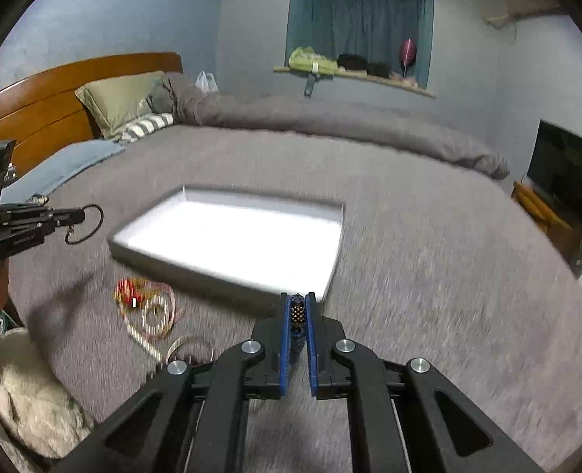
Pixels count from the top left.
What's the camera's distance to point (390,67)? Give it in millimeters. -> It's 2089 mm away.
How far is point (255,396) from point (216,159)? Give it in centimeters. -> My estimate is 63.7 cm.
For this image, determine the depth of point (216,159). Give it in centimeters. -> Point (216,159) sits about 60.7 cm away.
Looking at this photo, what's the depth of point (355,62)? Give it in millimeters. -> The camera is 1831 mm from point (355,62).
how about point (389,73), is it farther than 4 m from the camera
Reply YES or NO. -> NO
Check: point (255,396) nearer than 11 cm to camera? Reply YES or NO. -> YES
